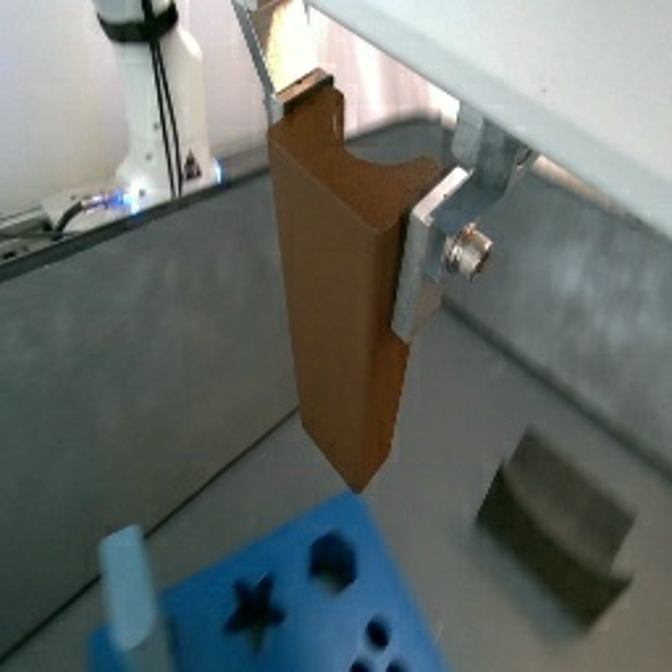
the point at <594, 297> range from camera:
0.561 metres
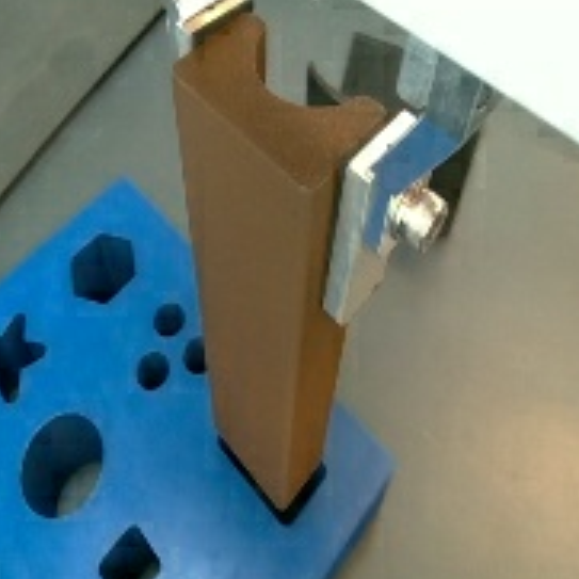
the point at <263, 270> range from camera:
0.134 metres
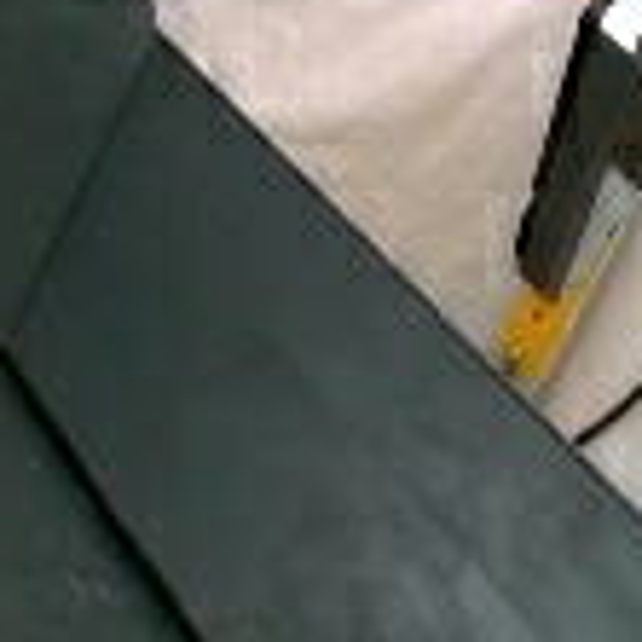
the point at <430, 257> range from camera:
0.619 metres
